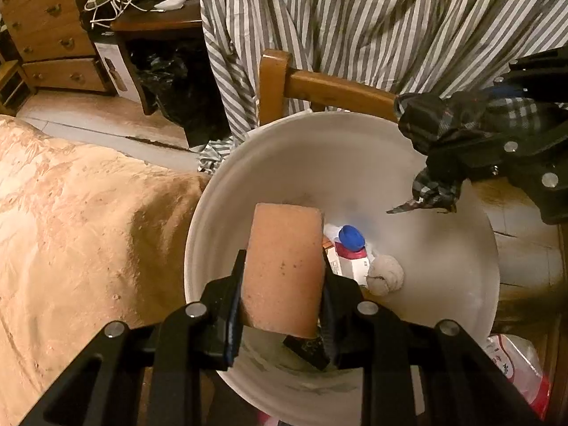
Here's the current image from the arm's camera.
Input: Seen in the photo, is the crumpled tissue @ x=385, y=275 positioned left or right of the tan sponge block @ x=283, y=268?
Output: right
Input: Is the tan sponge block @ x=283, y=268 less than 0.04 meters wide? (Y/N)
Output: Y
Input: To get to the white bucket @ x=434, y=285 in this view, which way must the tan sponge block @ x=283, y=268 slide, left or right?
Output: right
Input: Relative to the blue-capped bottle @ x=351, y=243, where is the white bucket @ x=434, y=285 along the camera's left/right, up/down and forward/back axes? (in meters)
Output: 0.069 meters right / 0.030 meters down / 0.121 meters back
